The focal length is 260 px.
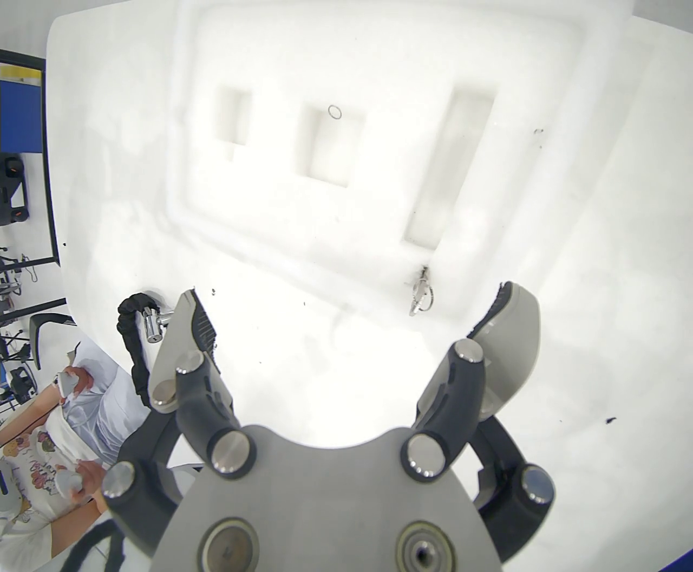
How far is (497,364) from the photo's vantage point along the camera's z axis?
79mm

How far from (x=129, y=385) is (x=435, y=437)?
0.834m

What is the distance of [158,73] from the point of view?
0.274 metres

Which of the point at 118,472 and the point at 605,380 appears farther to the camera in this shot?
the point at 605,380

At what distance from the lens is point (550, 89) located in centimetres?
12.0

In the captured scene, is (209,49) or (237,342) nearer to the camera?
(209,49)

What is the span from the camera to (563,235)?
16.1cm

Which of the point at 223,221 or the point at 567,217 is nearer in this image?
the point at 567,217

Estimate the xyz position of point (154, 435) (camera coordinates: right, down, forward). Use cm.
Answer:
(-5.6, 5.0, 7.5)

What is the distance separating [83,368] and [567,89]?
106.0 cm

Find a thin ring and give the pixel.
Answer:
(335,112)

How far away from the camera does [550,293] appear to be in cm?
17.1

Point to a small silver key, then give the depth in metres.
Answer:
(422, 293), 0.173 metres

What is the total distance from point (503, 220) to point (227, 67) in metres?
0.236

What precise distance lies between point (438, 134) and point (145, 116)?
34.4 cm

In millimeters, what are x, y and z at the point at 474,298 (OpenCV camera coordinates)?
(87, 17, 161)

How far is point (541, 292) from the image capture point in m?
0.174

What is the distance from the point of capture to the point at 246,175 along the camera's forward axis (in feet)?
0.723

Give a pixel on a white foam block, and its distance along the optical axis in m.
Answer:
(346, 238), 0.193 m

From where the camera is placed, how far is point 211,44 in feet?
0.659
